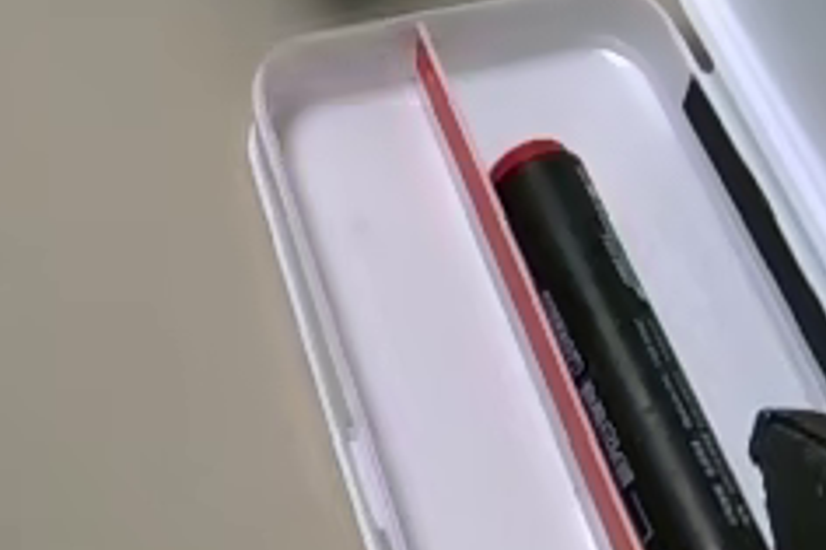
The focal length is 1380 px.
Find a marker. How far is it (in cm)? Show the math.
Pixel: (680, 492)
Endpoints: (620, 500), (723, 455)
Size in pixels = √((723 - 620)² + (500 - 455)²) = 112 px
Actual size ≈ 1.8 cm
Depth = focal length × actual size / size in pixels = 1380 × 1.8 / 112 = 22.2 cm
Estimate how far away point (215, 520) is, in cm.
23.6
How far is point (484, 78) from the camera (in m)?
0.279
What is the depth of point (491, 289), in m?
0.253
